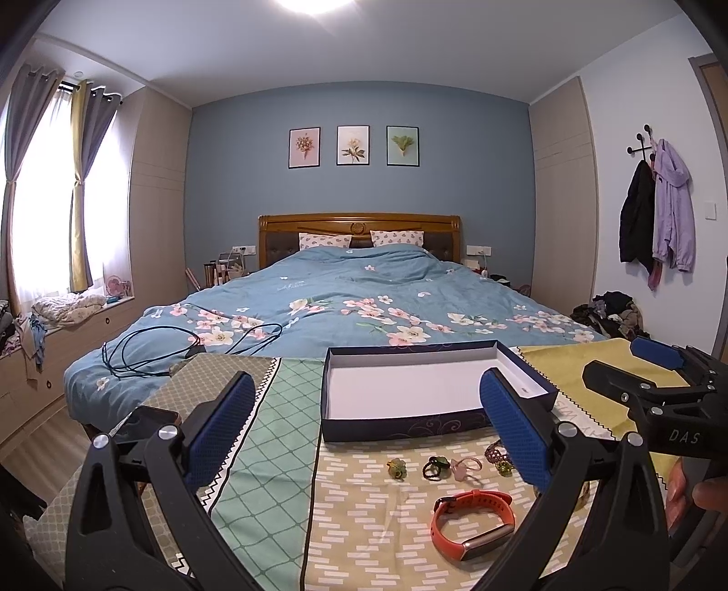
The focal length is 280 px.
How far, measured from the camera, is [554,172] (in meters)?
2.00

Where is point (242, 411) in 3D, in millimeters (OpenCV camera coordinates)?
(-47, 45, 92)

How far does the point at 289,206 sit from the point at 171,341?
2.01 m

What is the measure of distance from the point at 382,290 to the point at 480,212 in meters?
1.73

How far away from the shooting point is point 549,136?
6.395 feet

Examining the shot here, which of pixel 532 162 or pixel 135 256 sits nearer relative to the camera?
pixel 135 256

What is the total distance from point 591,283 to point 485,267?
3.576ft

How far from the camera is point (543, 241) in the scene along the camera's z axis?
2.34 m

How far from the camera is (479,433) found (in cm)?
27.7

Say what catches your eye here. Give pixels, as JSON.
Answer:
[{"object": "dark ring", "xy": [434, 467]}, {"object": "pink ring", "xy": [463, 468]}, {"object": "orange watch band", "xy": [473, 522]}, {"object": "black cable", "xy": [150, 352]}]

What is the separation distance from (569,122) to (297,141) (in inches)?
99.32

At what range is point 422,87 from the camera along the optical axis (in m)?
2.18

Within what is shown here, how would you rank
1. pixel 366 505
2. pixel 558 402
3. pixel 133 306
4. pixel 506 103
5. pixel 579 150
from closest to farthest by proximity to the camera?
1. pixel 366 505
2. pixel 558 402
3. pixel 579 150
4. pixel 133 306
5. pixel 506 103

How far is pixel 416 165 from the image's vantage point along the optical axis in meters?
2.36

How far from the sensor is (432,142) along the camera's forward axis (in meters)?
2.31

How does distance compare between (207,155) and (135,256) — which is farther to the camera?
(207,155)

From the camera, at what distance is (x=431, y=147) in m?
2.32

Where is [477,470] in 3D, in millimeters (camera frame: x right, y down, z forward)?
(109, 176, 220)
